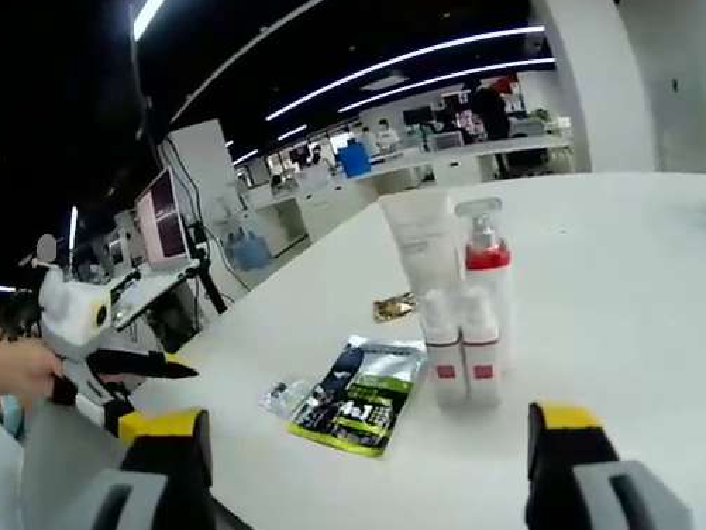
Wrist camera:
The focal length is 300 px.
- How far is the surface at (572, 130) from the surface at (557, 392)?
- 295 centimetres
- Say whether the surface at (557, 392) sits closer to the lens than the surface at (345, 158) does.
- yep
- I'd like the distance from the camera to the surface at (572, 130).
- 200 centimetres
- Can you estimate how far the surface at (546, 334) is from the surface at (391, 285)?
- 28 centimetres
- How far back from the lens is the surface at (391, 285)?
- 50 centimetres
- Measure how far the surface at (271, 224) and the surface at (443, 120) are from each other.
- 317 centimetres
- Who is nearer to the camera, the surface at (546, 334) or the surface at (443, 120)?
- the surface at (546, 334)
